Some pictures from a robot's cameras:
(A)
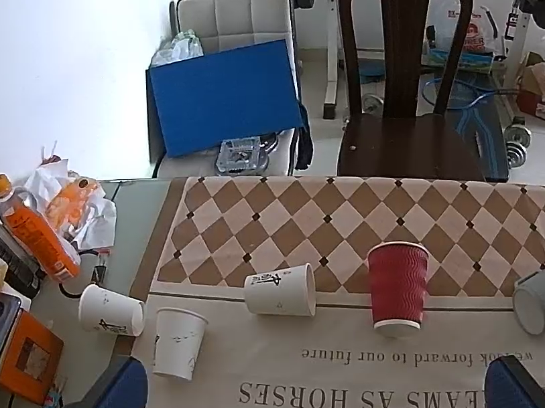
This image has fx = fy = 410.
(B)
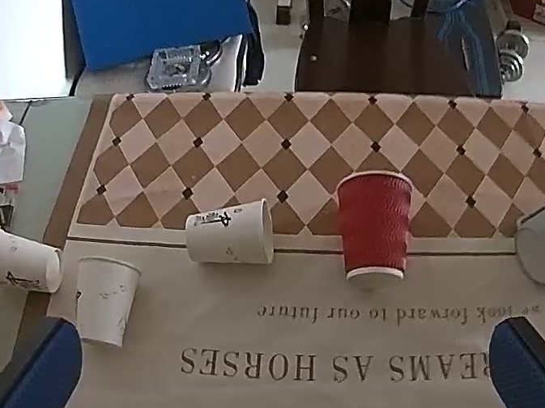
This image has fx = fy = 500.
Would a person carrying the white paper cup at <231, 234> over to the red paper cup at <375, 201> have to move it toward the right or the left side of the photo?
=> right
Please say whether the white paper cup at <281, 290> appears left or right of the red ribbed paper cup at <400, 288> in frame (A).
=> left
